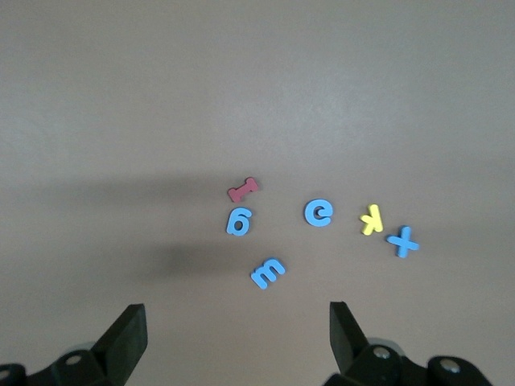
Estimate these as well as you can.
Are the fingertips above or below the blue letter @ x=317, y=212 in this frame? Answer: below
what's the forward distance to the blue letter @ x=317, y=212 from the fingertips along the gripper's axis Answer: 19.4 centimetres
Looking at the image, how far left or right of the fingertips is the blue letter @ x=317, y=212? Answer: 7.9 centimetres to the right
